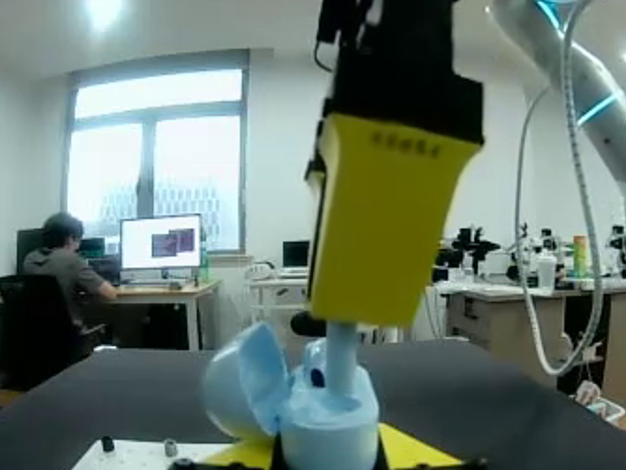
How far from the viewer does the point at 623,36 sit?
75.04 inches

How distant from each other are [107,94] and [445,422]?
11.482 feet

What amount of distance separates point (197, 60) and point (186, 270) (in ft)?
5.628

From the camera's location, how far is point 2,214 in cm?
225.2

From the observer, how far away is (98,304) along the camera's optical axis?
6.317ft

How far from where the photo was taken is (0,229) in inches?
87.58

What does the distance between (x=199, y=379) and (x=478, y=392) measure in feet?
1.201

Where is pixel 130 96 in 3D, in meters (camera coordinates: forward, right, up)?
(2.921, -1.525, 1.195)

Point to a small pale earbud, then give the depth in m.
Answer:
[345, 362], 0.093 m

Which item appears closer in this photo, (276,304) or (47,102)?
(276,304)

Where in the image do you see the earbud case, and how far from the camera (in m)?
[323,422], 0.086 m

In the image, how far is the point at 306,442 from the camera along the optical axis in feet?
0.280

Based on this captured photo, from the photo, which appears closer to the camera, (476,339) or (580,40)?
(476,339)

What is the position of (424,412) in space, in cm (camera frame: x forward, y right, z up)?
(36.6, 11.5, -18.2)

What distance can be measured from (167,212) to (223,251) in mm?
548

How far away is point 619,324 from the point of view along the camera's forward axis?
4.638 feet

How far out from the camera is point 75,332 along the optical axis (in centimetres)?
149.4

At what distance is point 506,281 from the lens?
5.965 ft
